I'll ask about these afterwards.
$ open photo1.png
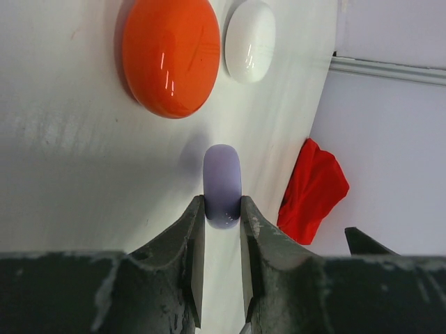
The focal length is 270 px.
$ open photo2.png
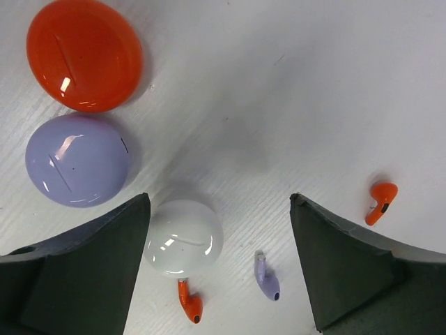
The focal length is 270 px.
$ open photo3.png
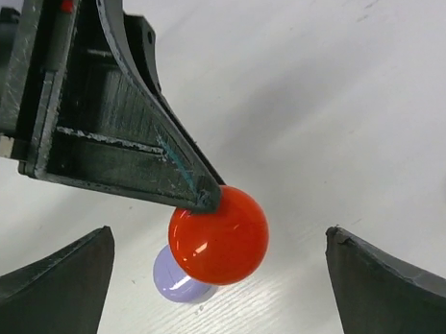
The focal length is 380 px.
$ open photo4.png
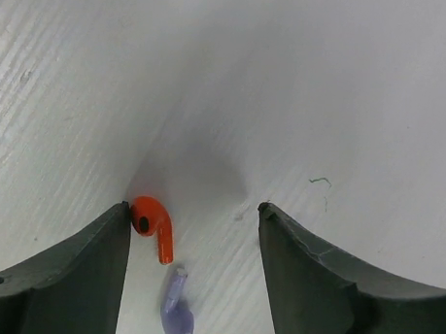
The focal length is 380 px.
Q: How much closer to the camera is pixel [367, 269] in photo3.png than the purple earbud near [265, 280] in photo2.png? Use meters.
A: 0.083m.
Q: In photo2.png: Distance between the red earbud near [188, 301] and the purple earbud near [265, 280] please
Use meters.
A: About 0.055m.
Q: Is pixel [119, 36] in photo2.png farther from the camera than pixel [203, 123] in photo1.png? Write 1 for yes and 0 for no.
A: 0
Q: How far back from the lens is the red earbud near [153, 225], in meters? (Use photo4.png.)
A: About 0.149m.
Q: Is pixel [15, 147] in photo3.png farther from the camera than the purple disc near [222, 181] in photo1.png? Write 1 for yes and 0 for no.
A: 1
